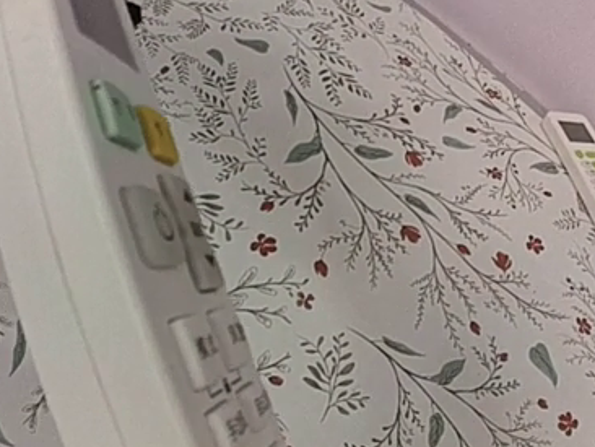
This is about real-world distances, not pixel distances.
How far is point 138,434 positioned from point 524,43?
1.863 ft

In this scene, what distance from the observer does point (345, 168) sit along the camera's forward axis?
0.408 m

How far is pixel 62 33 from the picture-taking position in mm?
69

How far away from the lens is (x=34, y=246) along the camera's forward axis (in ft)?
0.216

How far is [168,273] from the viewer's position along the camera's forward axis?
7.3 cm

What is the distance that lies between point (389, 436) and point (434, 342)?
0.233 feet

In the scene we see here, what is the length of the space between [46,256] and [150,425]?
2.5 centimetres

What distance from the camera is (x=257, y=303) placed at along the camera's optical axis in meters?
0.330

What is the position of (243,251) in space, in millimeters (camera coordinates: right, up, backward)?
(-34, -17, -349)

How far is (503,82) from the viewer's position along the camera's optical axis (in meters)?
0.527

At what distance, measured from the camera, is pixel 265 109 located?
1.405ft

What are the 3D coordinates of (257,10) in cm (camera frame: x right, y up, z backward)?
(-3.7, 20.5, -50.7)

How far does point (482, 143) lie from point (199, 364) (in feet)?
1.430

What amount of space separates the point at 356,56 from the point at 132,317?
0.469 m

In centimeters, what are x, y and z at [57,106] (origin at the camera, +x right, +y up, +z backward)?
(-3.1, 1.5, -6.7)

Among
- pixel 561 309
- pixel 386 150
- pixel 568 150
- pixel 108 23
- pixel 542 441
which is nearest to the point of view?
pixel 108 23

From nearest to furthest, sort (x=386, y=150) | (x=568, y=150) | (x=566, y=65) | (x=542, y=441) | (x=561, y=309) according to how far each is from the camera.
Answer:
1. (x=542, y=441)
2. (x=561, y=309)
3. (x=386, y=150)
4. (x=568, y=150)
5. (x=566, y=65)

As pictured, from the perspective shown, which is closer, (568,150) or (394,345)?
(394,345)

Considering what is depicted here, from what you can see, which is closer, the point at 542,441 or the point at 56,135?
the point at 56,135

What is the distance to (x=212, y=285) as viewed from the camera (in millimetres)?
85

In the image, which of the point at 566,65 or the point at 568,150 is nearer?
the point at 568,150

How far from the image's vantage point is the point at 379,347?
330mm

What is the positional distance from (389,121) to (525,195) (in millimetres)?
130
